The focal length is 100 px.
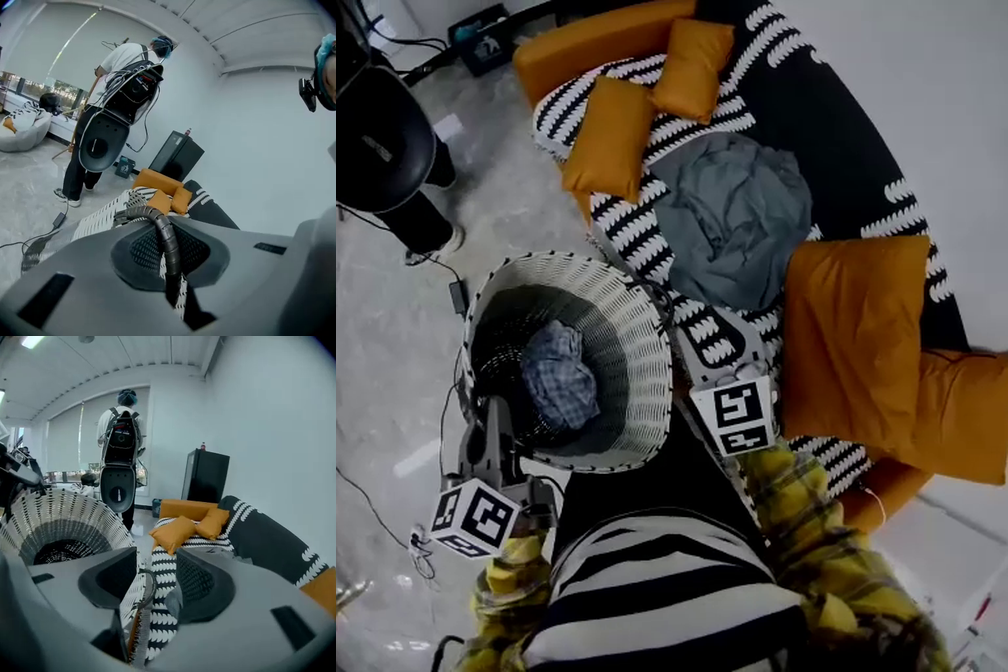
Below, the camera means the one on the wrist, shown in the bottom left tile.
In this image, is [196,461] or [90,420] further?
[90,420]

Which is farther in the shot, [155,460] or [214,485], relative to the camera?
[155,460]

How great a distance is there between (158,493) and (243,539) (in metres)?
1.385

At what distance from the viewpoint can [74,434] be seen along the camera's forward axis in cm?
143.7

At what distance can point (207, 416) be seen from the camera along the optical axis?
1210mm

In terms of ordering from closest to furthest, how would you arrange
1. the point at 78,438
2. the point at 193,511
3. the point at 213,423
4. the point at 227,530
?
the point at 227,530
the point at 193,511
the point at 213,423
the point at 78,438

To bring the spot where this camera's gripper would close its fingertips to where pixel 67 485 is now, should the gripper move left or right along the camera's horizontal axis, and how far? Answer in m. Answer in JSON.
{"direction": "left", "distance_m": 2.449}

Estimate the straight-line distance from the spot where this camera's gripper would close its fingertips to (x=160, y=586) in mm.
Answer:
378

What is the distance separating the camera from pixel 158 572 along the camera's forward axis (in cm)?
40.8

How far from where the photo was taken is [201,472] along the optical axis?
0.966m

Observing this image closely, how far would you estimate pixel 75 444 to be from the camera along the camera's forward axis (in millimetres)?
1519

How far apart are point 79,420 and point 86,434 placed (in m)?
0.486

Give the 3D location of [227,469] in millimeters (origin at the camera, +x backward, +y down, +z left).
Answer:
(-953, -356, -641)

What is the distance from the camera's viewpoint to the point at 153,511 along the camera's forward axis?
1575 millimetres

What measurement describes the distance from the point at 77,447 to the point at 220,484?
2919mm

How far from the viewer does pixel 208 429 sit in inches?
50.11

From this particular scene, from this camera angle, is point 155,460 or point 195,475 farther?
point 155,460

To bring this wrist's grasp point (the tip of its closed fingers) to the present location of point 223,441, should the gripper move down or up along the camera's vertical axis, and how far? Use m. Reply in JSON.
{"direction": "up", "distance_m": 0.779}

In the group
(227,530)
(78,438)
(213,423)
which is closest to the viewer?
(227,530)

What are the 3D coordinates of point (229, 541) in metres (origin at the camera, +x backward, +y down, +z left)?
(-0.653, 0.272, -0.449)

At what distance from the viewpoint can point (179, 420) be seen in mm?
1281

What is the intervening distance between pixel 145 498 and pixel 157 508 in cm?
37.1

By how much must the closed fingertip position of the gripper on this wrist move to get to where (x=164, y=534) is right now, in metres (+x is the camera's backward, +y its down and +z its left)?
(-0.417, 0.115, -0.002)

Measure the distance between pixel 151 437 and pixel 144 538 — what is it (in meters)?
1.526

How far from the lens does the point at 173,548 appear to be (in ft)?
1.578

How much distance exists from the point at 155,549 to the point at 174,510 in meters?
0.440

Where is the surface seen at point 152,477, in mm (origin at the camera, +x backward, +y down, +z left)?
(-1623, -450, 267)
